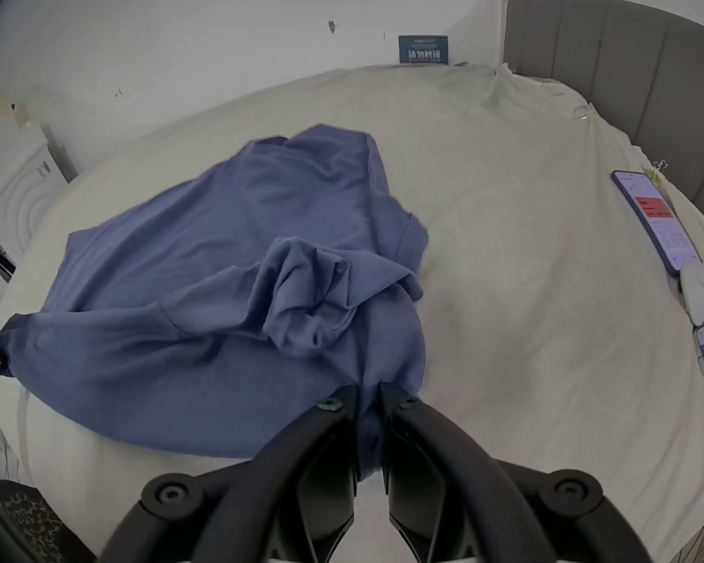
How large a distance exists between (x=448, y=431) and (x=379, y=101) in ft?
1.60

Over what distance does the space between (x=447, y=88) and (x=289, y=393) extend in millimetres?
572

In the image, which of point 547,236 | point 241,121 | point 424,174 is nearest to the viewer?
point 547,236

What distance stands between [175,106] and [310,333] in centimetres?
123.1

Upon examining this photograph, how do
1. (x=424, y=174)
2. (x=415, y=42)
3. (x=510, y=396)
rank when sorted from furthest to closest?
(x=415, y=42), (x=424, y=174), (x=510, y=396)

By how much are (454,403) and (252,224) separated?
208 mm

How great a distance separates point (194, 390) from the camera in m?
0.15

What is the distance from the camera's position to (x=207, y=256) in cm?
20.8

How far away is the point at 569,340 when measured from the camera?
5.22 inches

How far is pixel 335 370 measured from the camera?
134 millimetres

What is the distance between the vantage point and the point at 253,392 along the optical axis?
144mm

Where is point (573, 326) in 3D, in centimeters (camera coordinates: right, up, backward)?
(14.9, -3.2, -13.6)

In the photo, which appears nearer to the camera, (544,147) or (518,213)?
(518,213)

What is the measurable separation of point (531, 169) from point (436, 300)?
0.662 ft

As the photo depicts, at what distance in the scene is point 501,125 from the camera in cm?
29.0

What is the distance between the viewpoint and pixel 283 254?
15.5cm

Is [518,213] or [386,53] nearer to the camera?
[518,213]

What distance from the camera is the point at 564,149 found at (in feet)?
0.79

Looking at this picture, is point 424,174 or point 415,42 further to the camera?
point 415,42

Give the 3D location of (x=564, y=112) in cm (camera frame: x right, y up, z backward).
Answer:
(37.7, 30.5, -30.6)

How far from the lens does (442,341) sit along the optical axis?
0.15 meters

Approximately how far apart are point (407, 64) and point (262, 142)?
0.80 m

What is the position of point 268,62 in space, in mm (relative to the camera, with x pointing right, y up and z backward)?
(-318, 776, -709)
